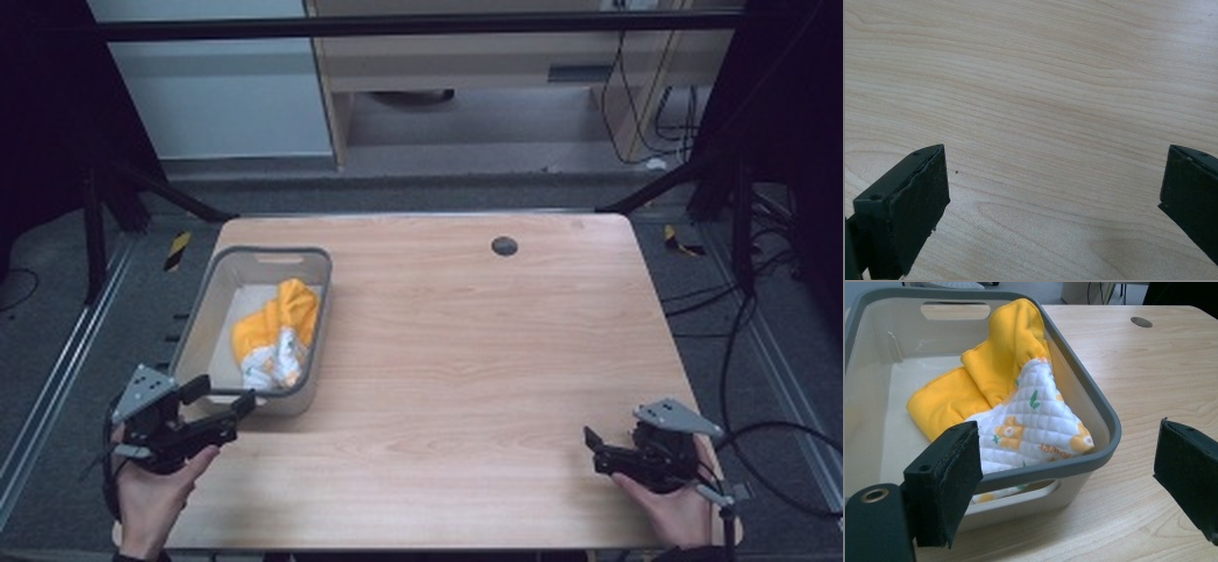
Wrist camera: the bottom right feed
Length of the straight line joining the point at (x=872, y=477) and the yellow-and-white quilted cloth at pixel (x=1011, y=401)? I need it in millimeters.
131 mm.
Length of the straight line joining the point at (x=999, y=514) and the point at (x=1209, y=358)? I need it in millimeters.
497 mm.
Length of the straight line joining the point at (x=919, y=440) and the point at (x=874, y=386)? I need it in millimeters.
67 mm.
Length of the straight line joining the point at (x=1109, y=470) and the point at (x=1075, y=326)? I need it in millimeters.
321 mm.
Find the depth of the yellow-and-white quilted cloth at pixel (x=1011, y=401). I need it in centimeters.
24 cm.
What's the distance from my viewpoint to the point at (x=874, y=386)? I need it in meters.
0.25 m.
